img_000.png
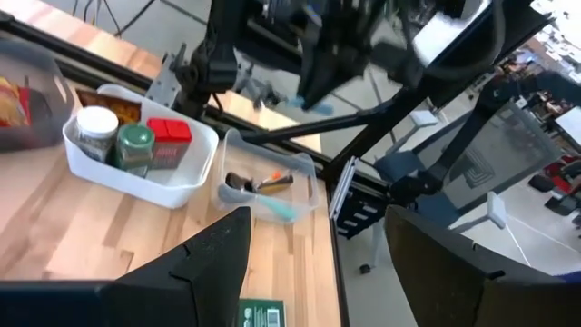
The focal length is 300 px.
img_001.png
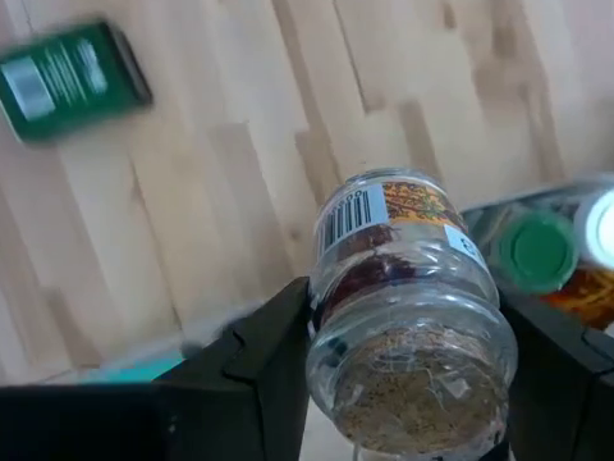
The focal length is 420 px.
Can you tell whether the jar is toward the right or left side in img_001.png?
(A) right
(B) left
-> (A) right
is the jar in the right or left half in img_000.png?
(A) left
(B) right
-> (A) left
